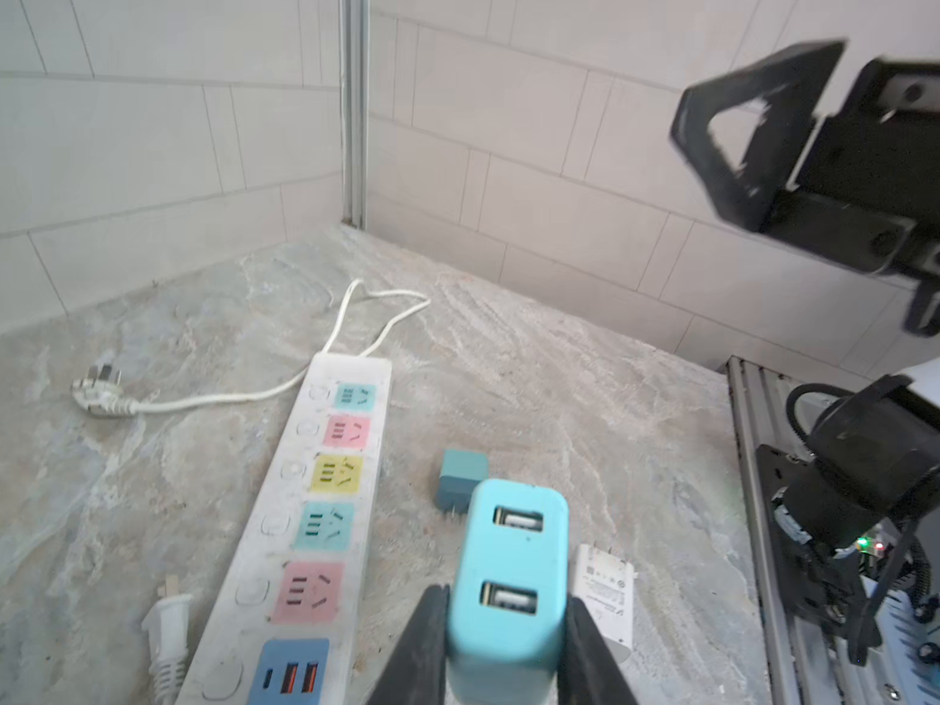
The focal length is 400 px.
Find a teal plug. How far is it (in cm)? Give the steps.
Pixel: (510, 588)
Edge pixels: (451, 591), (566, 602)
Apparent span = sqrt((566 - 451)**2 + (602 - 591)**2) = 116 px
Real span ~ 2.4 cm
Depth = focal length * real span / apparent span = 400 * 2.4 / 116 = 8.3 cm
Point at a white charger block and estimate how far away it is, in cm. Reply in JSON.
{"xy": [602, 573], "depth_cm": 29.2}
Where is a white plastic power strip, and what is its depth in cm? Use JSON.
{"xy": [274, 651], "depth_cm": 21.5}
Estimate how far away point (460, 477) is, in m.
0.329
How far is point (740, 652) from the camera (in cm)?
29.4
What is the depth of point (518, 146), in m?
0.630
